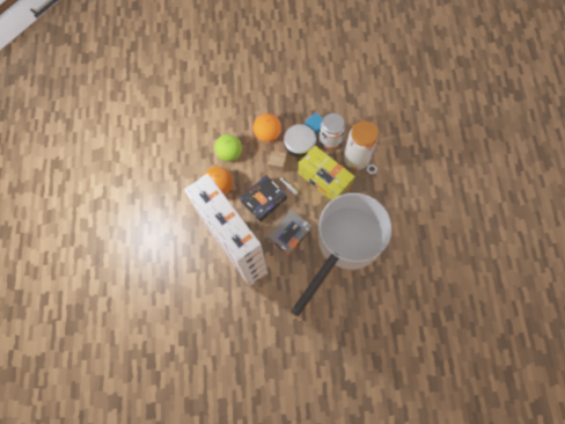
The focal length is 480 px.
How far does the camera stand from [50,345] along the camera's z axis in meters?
1.155

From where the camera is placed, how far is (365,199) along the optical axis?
118.1 cm

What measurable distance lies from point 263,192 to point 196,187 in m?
0.297

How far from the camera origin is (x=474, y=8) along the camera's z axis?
144.6cm

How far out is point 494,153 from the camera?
1.296m

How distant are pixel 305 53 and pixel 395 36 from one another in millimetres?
271

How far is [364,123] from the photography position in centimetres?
116.5

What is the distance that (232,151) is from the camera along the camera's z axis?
1248 mm

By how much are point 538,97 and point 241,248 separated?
97.7 cm

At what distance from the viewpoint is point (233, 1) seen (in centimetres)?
146.9

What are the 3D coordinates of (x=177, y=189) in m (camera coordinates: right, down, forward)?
(-0.279, -0.060, 1.278)

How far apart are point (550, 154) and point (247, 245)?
89.0cm

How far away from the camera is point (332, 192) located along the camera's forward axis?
121.2 centimetres

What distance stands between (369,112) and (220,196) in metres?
0.580

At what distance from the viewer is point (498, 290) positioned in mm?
1181

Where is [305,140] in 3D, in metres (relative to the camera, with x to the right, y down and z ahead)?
(0.059, -0.189, 1.278)

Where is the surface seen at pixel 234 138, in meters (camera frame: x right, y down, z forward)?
(-0.126, -0.192, 1.258)
